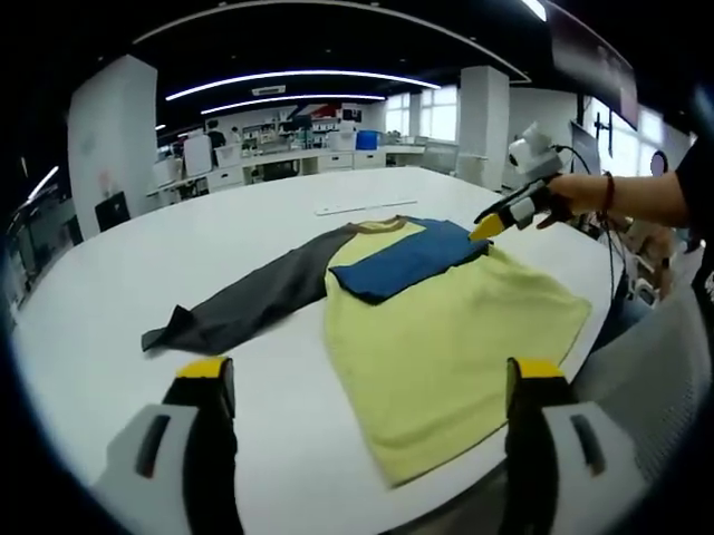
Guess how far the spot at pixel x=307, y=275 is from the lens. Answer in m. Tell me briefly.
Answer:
Approximately 0.33m.
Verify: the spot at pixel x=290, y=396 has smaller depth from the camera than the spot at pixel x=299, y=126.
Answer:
yes
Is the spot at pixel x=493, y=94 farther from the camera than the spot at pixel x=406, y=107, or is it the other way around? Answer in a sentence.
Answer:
The spot at pixel x=406, y=107 is deeper.
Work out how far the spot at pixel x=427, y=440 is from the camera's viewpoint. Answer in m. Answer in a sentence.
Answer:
I'd say 0.14m.
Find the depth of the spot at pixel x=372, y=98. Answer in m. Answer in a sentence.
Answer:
Its depth is about 6.14m.
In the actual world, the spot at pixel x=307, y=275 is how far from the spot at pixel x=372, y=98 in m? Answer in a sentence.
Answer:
It comes to 7.77m.
